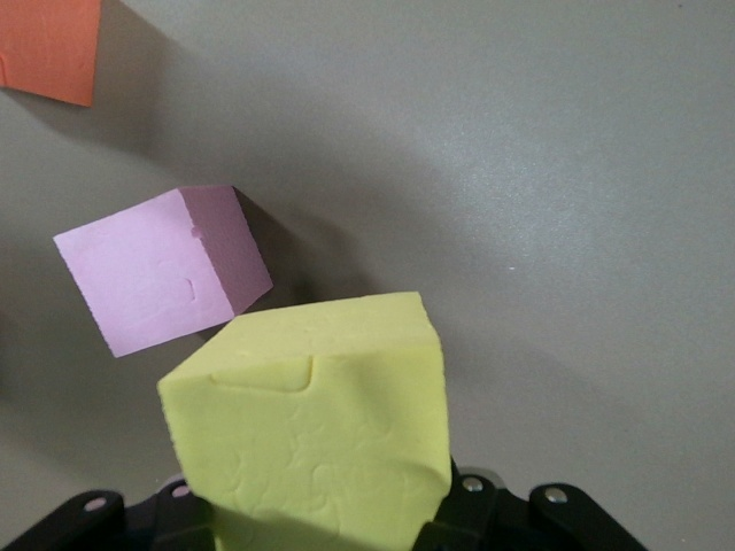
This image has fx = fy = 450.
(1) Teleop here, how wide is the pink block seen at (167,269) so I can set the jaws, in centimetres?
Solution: About 8.0 centimetres.
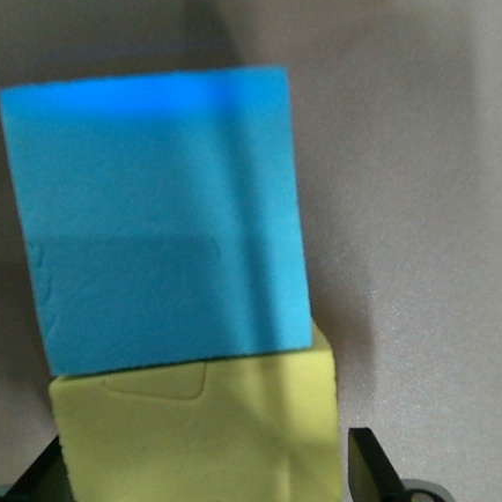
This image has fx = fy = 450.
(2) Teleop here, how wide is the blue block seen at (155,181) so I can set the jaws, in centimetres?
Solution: About 5.7 centimetres.
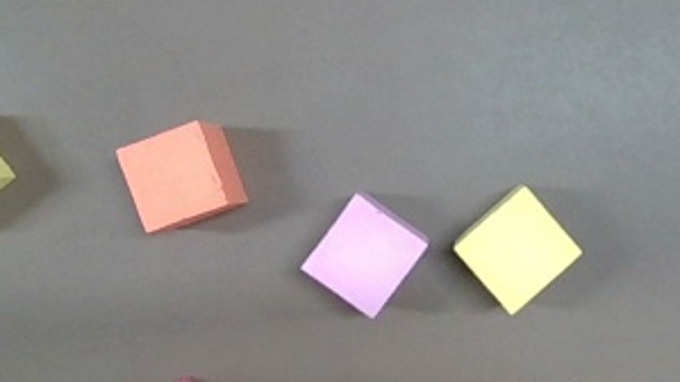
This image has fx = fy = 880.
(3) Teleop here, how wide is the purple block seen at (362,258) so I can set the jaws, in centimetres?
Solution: About 5.8 centimetres.
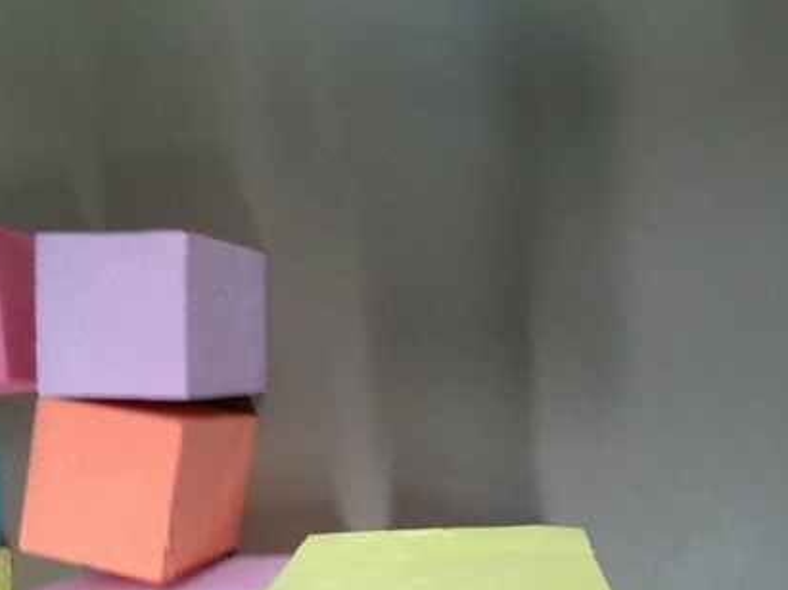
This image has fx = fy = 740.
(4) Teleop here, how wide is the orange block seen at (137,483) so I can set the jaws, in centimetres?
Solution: About 8.1 centimetres.
